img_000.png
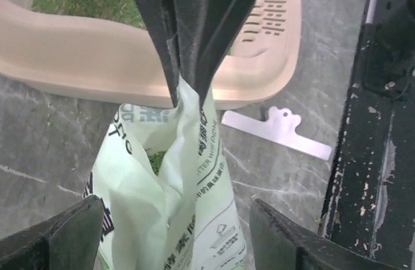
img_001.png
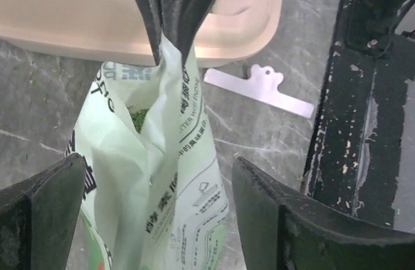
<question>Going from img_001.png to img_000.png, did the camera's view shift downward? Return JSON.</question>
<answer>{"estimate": "no"}</answer>
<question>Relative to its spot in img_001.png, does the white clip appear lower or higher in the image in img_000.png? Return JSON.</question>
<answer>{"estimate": "lower"}</answer>
